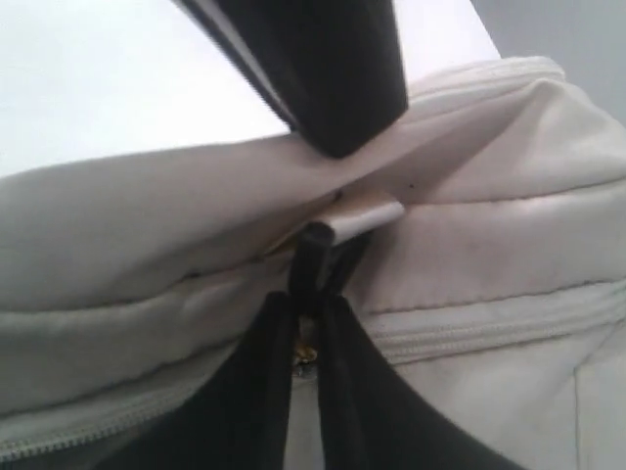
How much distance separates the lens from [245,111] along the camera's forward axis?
323 mm

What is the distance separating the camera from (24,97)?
0.273m

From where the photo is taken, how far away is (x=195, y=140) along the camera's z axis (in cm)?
29.9

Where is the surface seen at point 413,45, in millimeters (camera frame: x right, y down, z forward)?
(91, -148, 431)

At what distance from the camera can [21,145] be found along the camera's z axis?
260mm

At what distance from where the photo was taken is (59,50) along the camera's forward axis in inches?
11.60

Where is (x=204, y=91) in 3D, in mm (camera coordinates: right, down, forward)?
(-70, -80, 319)

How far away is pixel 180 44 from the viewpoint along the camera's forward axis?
0.329 metres

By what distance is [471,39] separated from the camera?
47.0 cm

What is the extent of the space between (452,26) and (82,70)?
337 millimetres

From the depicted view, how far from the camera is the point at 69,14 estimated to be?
309 mm

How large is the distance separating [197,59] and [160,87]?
1.45 inches

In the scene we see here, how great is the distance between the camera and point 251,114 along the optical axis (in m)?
0.324

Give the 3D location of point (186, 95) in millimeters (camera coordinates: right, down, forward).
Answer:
(-81, -76, 312)
